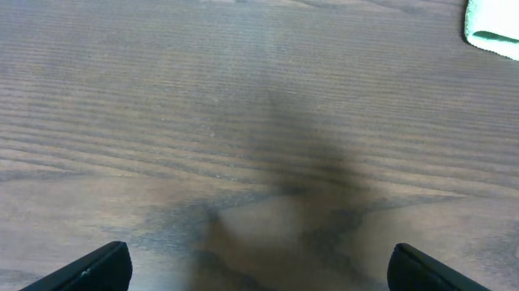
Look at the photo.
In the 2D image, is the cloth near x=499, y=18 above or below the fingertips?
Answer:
Above
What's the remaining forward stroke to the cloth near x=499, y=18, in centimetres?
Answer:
20.8 centimetres
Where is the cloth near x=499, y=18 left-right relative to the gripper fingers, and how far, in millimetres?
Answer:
Right by 216 millimetres
